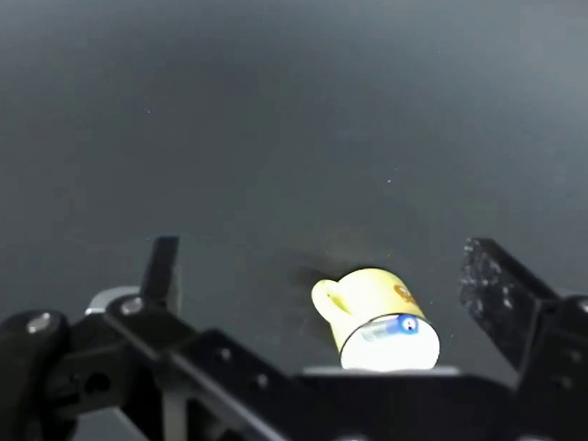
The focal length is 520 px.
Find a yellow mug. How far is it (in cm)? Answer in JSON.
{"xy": [386, 337], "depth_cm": 48.9}
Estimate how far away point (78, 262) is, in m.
0.543
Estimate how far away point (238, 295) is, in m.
0.567
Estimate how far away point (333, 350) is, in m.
0.604
